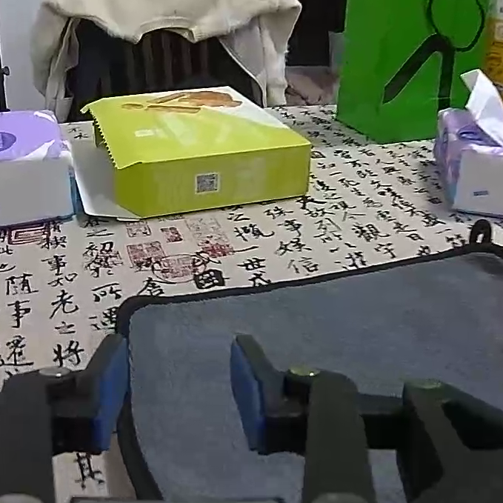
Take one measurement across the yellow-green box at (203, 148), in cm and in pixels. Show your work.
Actual size ≈ 17.5 cm
Endpoints: (110, 159), (304, 137)
Apparent size = √((304 − 110)² + (159 − 137)²) = 195 px
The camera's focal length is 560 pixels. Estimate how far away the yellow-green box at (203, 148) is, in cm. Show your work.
Depth = focal length × actual size ÷ apparent size = 560 × 17.5 ÷ 195 = 50.3 cm
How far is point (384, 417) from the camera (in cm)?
8.9
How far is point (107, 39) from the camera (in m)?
1.33
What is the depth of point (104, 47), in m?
1.34
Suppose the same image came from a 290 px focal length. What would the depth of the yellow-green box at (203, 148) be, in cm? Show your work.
Depth = focal length × actual size ÷ apparent size = 290 × 17.5 ÷ 195 = 26.0 cm
